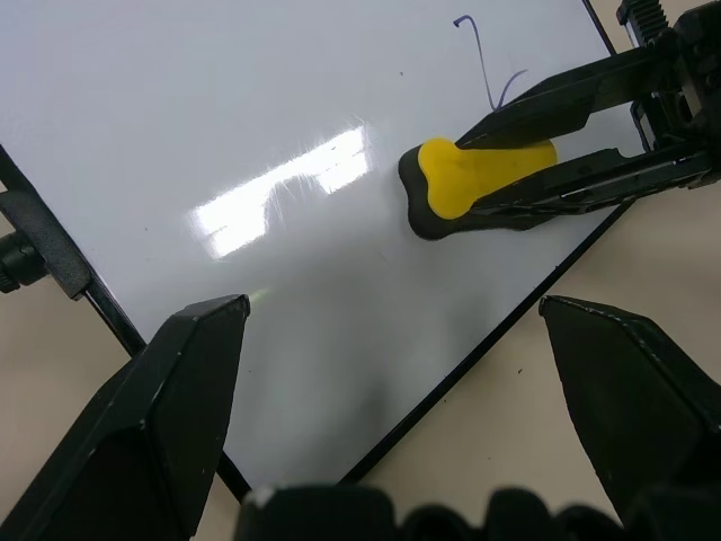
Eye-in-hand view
<question>The drawing stroke at <482, 65> is how far from pixel <151, 231> (mm)? Format: JSON</question>
<answer>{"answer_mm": 158}</answer>
<question>Checking: how far is the drawing stroke at <482, 65> from my camera right now (mm)? Format: JSON</question>
<answer>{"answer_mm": 199}</answer>
<question>Find how much deeper pixel <477, 70> is than pixel <151, 231> in this image. Use mm. Format: JSON</question>
<answer>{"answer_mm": 70}</answer>
<question>Guess how far pixel <160, 291> is from the lens. Use mm. Format: JSON</question>
<answer>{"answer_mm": 125}</answer>
